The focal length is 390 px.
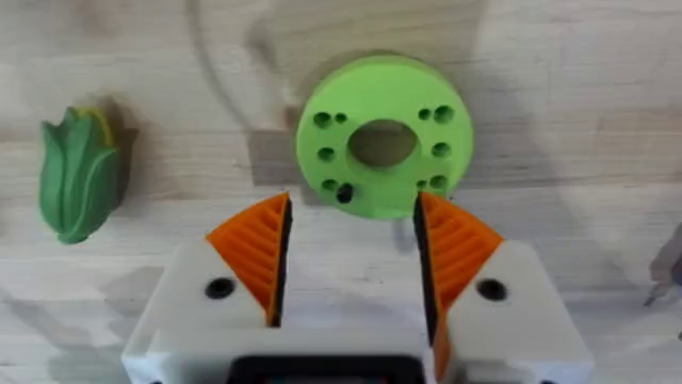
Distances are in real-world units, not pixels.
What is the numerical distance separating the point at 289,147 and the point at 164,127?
7.1 centimetres

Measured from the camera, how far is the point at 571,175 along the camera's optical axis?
0.729 feet

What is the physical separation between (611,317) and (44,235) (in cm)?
41.0

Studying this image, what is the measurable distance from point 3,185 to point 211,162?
141mm

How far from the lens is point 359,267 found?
0.888ft

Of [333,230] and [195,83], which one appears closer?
[195,83]

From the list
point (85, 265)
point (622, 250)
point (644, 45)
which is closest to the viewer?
point (644, 45)

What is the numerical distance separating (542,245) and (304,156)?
16.6 cm

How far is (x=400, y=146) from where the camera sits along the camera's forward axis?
0.704 ft

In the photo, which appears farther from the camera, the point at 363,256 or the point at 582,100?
the point at 363,256

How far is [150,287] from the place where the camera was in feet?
0.967

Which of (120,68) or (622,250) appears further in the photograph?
(622,250)

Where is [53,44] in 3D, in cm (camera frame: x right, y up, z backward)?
(-14.8, 7.2, -19.8)

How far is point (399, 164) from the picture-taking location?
0.217 metres

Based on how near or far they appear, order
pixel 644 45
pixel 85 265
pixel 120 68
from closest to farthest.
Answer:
pixel 644 45
pixel 120 68
pixel 85 265

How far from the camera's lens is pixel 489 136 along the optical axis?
21.1cm

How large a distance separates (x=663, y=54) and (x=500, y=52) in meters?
0.076

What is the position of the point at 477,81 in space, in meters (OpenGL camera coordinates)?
(0.066, 0.052, -0.196)

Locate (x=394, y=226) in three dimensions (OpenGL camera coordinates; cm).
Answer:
(3.1, -2.6, -24.9)

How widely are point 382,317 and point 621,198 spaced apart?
0.178 meters

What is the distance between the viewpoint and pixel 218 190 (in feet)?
0.791

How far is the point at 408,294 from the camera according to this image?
0.284m

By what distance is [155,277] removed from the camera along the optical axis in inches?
11.37
